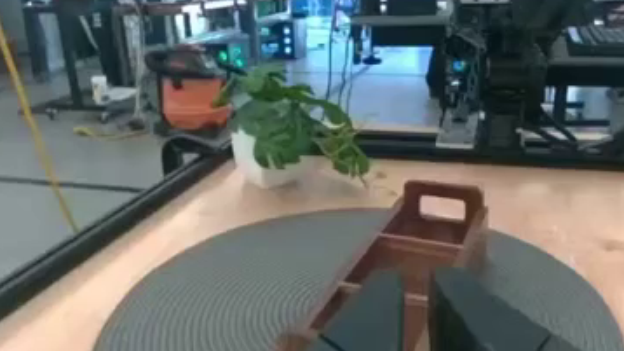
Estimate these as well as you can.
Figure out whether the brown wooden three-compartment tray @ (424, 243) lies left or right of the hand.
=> right
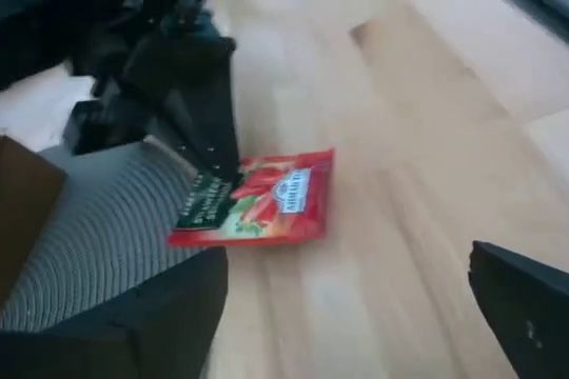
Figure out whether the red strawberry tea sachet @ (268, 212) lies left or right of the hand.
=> left
